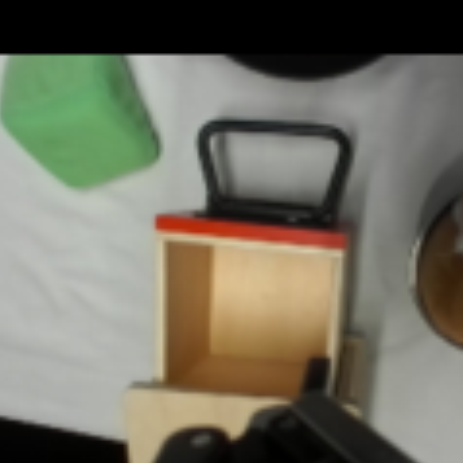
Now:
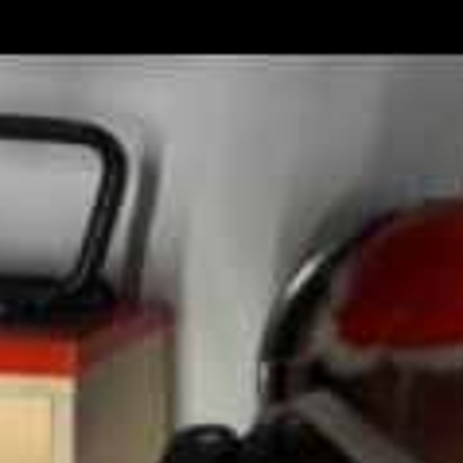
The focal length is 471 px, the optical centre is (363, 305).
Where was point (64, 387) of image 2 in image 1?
[339, 254]
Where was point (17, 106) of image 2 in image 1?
[285, 115]
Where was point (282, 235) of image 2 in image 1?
[419, 187]
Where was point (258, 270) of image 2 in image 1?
[404, 208]
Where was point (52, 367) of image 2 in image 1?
[336, 245]
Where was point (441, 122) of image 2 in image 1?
out of view
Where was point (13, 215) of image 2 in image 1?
[277, 174]
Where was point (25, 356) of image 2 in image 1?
[326, 240]
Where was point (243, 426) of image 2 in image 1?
[388, 298]
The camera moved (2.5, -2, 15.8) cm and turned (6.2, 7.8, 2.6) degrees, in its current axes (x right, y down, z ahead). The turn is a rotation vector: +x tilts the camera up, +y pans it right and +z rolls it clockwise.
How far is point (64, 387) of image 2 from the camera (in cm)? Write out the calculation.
Same point in image 1: (339, 254)
Lens distortion: small
Corrected for the turn = (339, 254) rotated by (-6.2, -7.8, -2.6) degrees = (273, 307)
Shift in x = 273 − 64 = 209 px
Pixels from centre = 273 − 363 = -90 px
Depth = (focal length × move right − pixels from centre × move ahead) ÷ shift = (471 × 2.5 − (-90) × 15.8) ÷ 209 = (1177.5 − (-1422)) ÷ 209 = 2599.5 ÷ 209 = 12.4 cm
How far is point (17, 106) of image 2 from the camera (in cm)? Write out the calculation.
Same point in image 1: (285, 115)
Lens distortion: small
Corrected for the turn = (285, 115) rotated by (-6.2, -7.8, -2.6) degrees = (214, 172)
Shift in x = 214 − 17 = 197 px
Pixels from centre = 214 − 363 = -149 px
Depth = (focal length × move right − pixels from centre × move ahead) ÷ shift = (471 × 2.5 − (-149) × 15.8) ÷ 197 = (1177.5 − (-2354.2)) ÷ 197 = 3531.7 ÷ 197 = 17.9 cm
